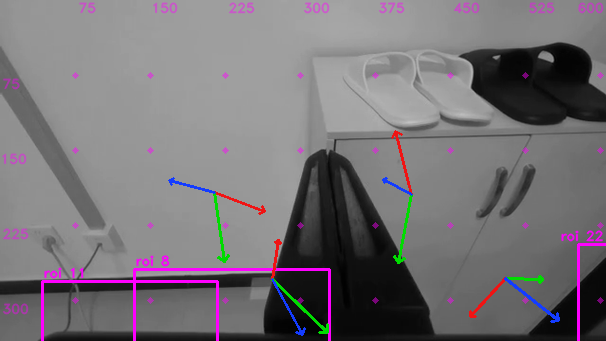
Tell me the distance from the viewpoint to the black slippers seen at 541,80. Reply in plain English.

The depth is 36.9 cm.

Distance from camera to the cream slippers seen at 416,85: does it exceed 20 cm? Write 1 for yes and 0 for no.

1

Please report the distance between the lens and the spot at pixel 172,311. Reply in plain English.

Maybe 79.5 cm.

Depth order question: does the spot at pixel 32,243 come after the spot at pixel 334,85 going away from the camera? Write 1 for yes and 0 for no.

1

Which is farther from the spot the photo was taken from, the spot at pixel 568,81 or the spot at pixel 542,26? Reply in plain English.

The farther one is the spot at pixel 542,26.

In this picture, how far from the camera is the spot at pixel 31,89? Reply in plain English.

It's about 49.8 cm away.

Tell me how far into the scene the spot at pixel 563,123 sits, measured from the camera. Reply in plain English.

It's about 32.6 cm away.

